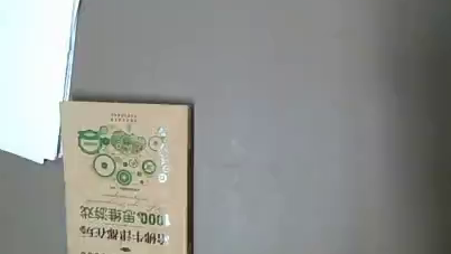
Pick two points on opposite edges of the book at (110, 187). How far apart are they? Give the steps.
Actual span ≈ 17.4 cm
Edges: (65, 188), (190, 187)
Apparent span = √((190 − 65)² + (188 − 187)²) = 125 px
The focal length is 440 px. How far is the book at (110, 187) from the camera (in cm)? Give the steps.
Distance from the camera = focal length × actual span ÷ apparent span = 440 × 17.4 ÷ 125 = 61.2 cm
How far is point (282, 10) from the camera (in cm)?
53.8
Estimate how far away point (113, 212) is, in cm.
57.8
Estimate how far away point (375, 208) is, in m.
0.57
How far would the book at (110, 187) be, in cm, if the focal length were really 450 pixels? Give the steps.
Distance from the camera = focal length × actual span ÷ apparent span = 450 × 17.4 ÷ 125 = 62.6 cm
